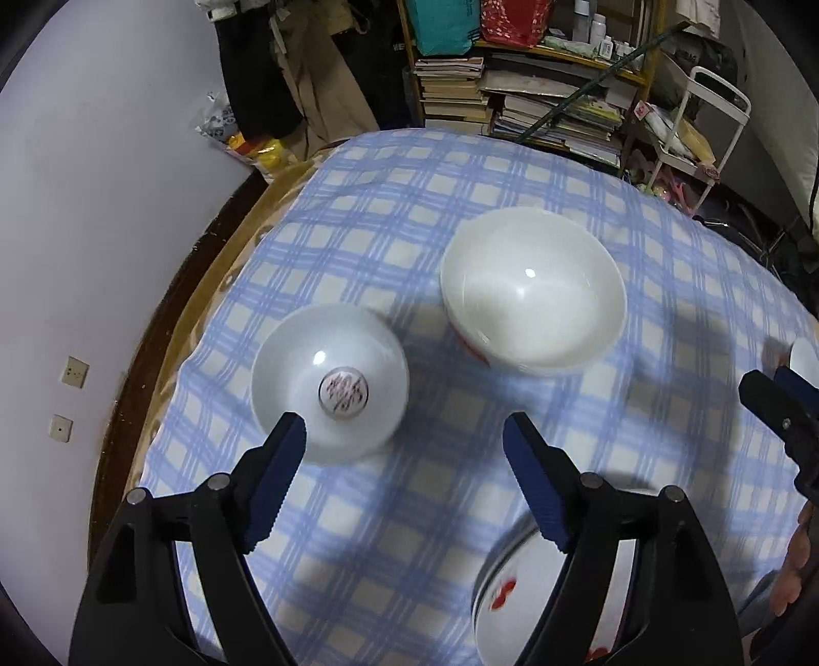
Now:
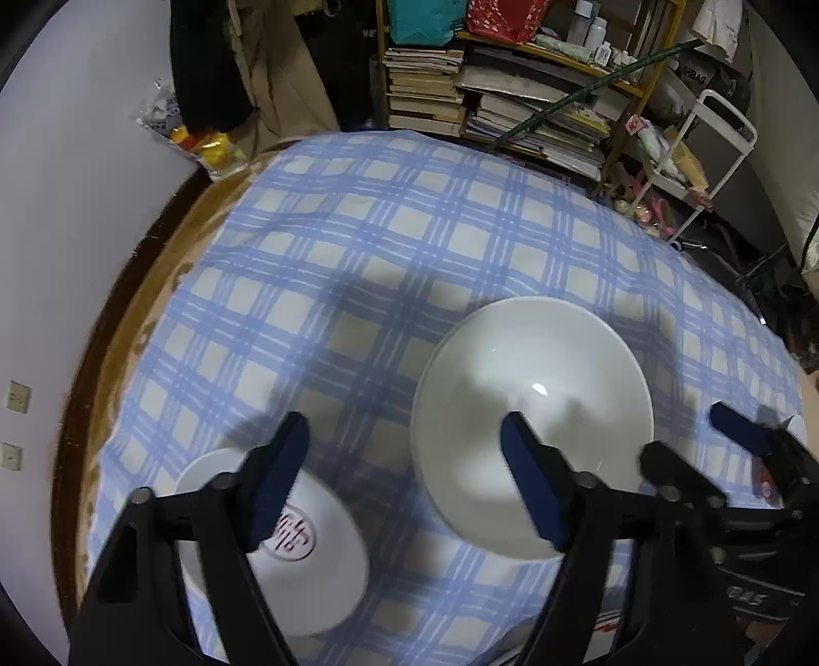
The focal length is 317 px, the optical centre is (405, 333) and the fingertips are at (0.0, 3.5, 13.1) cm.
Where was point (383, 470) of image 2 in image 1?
[425, 338]
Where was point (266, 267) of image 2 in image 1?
[336, 218]
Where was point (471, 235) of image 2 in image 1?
[487, 190]
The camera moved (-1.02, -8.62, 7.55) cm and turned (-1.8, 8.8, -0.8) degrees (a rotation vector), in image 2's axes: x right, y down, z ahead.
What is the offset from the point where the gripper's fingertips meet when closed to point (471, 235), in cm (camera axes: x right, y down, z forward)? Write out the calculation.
Same point in image 1: (487, 190)
Lens distortion: too large to triangulate
Depth ≈ 24.4 cm
Right of the camera ≈ 5.4 cm
Down from the camera ≈ -7.9 cm
Offset = (right, down, depth) - fingertips = (5.4, -7.9, 24.4) - (0.0, 3.5, 13.1) = (5.4, -11.4, 11.3) cm
Between the fingers? no
